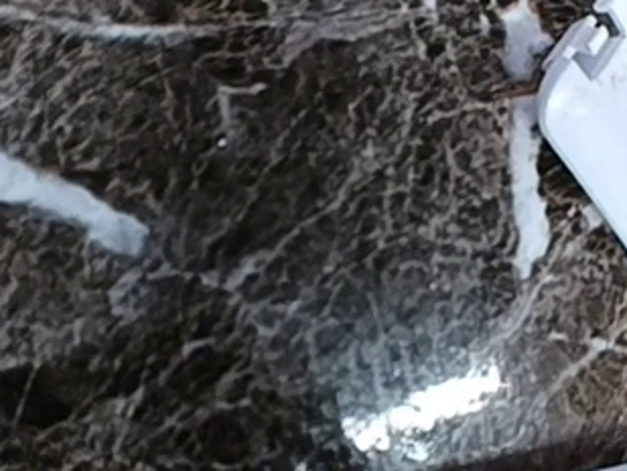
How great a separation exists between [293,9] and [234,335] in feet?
0.131

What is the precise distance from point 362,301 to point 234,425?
23 mm

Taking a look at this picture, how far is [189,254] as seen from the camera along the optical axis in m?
0.081

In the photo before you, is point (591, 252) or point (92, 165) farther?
point (591, 252)

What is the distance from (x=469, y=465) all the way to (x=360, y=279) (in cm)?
3.6

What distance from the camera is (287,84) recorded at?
3.20 inches

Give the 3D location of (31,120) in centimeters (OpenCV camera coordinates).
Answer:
(-3.1, -1.3, 7.2)

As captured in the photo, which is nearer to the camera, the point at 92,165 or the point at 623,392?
the point at 92,165

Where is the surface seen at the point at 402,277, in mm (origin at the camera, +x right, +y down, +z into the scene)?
(12, 5, 91)

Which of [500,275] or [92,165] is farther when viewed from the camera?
[500,275]

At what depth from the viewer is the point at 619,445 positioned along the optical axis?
0.112 metres

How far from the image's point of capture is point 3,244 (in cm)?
7.3

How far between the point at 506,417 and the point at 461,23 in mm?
58

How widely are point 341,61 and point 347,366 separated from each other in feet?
0.128

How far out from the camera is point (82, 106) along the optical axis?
7.4cm

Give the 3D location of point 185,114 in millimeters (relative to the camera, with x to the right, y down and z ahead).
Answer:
(-14, -14, 78)

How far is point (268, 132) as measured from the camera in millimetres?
82

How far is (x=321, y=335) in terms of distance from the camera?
0.088 metres

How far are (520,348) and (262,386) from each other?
40 millimetres

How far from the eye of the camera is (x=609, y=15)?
85 millimetres

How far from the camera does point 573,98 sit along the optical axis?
8.4cm
